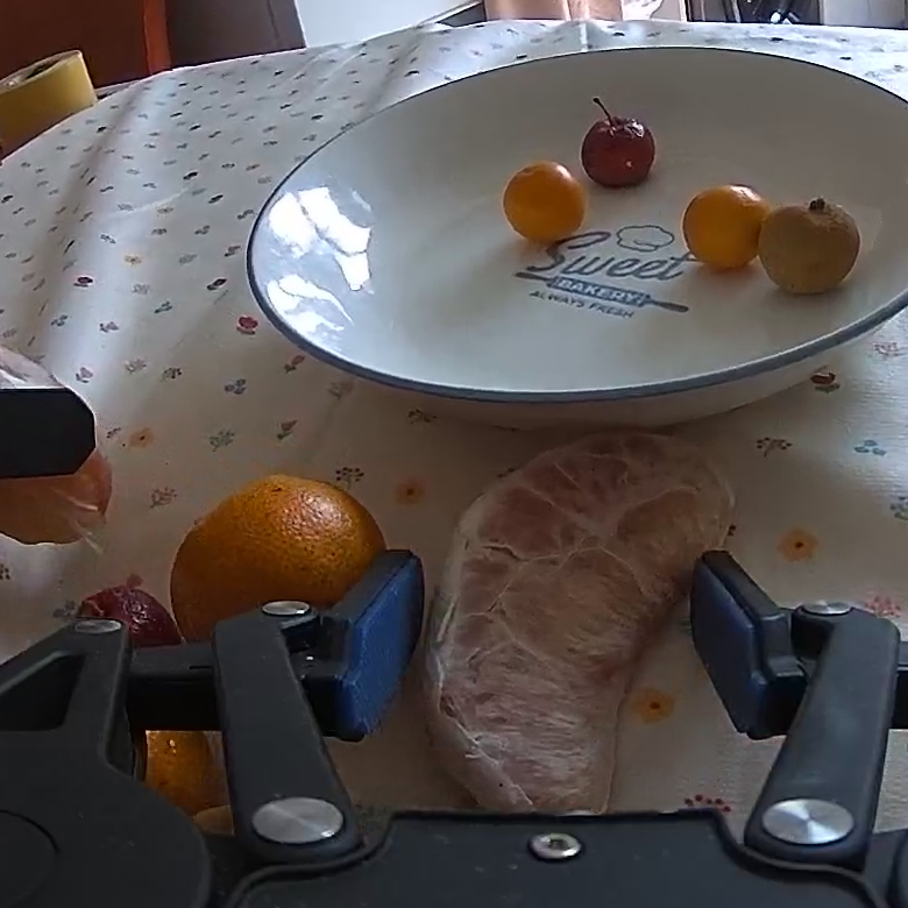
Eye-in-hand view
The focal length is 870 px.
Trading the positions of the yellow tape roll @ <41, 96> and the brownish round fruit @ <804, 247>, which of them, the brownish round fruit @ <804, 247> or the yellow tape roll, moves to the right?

The yellow tape roll.

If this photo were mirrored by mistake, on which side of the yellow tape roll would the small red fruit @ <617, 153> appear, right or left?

Left.

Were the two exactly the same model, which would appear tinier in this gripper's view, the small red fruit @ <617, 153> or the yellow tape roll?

The yellow tape roll.

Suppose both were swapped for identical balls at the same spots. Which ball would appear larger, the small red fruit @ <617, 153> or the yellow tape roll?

The small red fruit.

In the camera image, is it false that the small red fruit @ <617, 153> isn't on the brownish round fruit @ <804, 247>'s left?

Yes.

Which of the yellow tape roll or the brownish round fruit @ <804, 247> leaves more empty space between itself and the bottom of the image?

The yellow tape roll.

